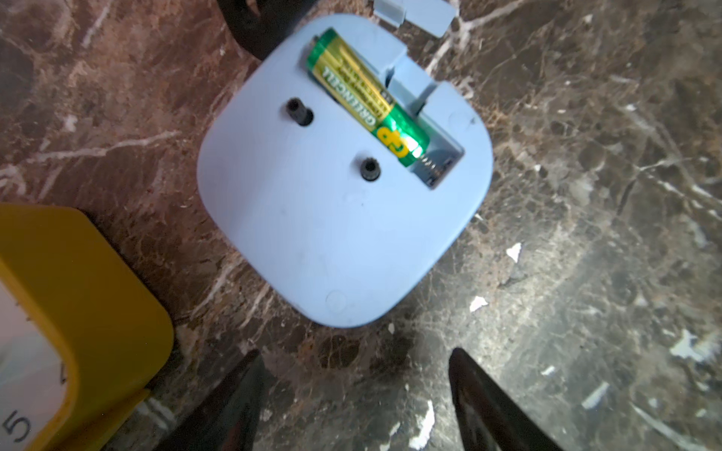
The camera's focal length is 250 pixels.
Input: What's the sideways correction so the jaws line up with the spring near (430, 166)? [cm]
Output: 2.5 cm right, roughly.
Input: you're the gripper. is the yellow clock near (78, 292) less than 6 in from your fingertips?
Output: yes
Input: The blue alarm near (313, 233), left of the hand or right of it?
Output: Confirmed: left.
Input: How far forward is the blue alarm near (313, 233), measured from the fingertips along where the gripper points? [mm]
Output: Around 10 mm to go.
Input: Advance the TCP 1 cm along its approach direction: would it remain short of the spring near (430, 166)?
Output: yes
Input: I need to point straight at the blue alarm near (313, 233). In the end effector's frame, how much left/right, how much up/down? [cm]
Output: The gripper should go 1.4 cm left and 4.6 cm up.
